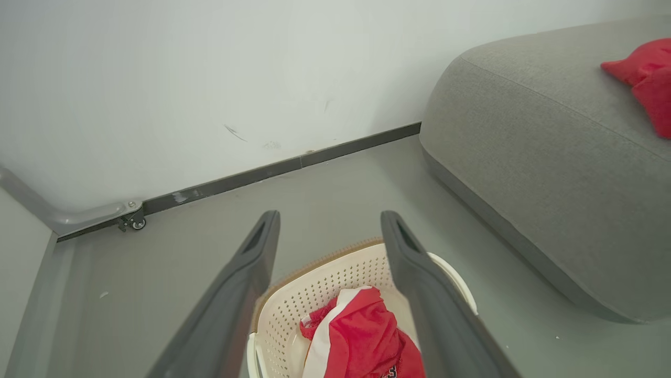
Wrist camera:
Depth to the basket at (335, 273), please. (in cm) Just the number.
46.0
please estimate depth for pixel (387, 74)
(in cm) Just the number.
73.1
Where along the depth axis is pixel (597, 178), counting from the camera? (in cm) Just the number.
35.2
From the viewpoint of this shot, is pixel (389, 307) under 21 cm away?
No
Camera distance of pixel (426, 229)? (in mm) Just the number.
659
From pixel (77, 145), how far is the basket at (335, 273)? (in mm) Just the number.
658
